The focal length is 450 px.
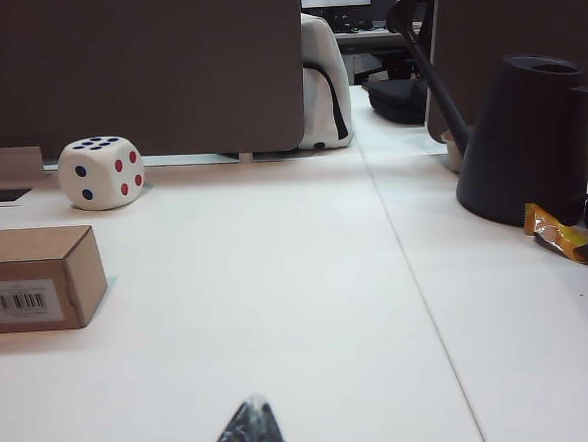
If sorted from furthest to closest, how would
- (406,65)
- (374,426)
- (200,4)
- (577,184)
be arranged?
(406,65) → (200,4) → (577,184) → (374,426)

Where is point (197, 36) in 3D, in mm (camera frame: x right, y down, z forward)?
(-144, -273, 685)

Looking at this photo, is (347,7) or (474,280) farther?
(347,7)

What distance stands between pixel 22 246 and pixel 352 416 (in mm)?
297

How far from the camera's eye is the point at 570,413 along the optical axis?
0.943 feet

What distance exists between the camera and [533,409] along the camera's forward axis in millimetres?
292

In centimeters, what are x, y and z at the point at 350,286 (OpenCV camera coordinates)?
(5.4, 6.2, 42.9)

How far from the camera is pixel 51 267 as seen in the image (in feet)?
1.196

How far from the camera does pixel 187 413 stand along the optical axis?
0.301 m

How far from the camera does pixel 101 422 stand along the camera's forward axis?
0.298 meters

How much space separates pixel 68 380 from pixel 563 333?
37.8cm

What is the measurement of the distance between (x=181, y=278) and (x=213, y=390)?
0.523 feet

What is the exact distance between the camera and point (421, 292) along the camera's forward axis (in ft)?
1.364

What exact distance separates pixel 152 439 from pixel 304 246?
0.264 m

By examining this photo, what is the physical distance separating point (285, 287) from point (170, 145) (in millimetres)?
432

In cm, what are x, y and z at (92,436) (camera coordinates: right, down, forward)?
(-12.7, 13.6, 28.8)

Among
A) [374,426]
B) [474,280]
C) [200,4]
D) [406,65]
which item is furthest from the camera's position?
[406,65]

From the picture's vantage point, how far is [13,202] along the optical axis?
659 mm

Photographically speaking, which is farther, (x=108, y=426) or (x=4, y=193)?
(x=4, y=193)

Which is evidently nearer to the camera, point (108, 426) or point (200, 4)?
point (108, 426)

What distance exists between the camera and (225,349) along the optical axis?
35.6cm

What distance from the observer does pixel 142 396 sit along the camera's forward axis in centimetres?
31.6

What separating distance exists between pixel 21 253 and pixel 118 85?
1.391 feet
